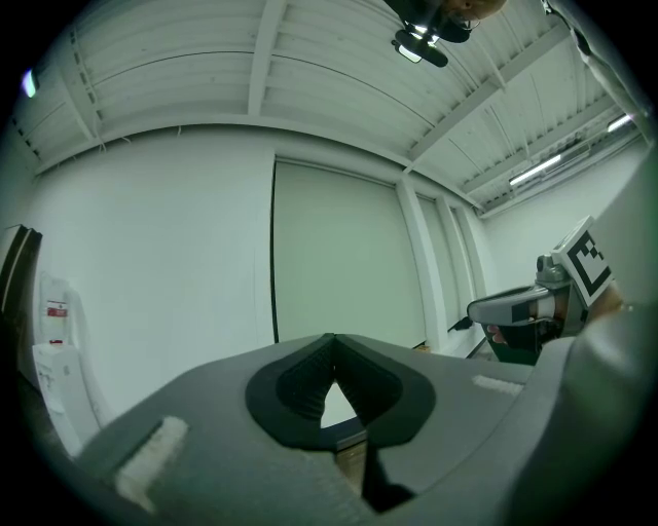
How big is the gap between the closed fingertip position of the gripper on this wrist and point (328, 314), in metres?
1.042

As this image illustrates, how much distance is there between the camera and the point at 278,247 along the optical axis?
1086 mm

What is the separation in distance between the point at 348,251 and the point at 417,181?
4.964 ft

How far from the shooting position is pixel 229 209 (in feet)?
2.890

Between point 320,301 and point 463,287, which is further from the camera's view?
point 463,287

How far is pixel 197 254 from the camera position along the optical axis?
74.6cm

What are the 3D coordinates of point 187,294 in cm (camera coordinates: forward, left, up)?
(67.3, 77.8, -19.0)

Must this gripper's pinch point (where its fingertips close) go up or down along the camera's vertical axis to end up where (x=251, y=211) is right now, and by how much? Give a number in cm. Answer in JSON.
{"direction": "up", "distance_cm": 37.9}

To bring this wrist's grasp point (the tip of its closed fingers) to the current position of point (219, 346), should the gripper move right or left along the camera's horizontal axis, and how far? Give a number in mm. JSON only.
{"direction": "left", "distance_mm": 596}

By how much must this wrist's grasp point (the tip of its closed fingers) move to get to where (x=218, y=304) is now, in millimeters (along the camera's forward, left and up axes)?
(622, 611, -193)

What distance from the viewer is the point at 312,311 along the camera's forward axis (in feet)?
3.463

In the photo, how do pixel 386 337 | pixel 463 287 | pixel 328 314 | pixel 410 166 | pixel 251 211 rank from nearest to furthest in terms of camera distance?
pixel 251 211 < pixel 328 314 < pixel 386 337 < pixel 410 166 < pixel 463 287

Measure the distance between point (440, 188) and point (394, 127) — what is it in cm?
135.2

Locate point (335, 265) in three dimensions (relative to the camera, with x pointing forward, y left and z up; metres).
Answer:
(1.210, -0.060, -0.043)

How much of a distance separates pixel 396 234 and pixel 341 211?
65.5cm

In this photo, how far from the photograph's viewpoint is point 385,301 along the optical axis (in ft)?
4.261

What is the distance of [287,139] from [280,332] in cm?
160.0

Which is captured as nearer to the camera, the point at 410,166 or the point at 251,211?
the point at 251,211

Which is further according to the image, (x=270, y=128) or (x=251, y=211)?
(x=270, y=128)

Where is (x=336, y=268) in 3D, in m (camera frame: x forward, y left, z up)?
(1.207, -0.068, -0.067)

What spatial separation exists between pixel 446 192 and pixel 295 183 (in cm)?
244.0

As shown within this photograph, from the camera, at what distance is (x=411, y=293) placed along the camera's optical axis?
4.729ft

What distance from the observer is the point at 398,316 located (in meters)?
1.313

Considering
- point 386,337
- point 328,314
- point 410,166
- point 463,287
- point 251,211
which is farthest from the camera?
point 463,287

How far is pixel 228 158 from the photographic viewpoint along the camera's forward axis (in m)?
0.952

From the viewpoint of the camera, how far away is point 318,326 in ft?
3.430

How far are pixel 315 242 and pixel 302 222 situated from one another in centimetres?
19.4
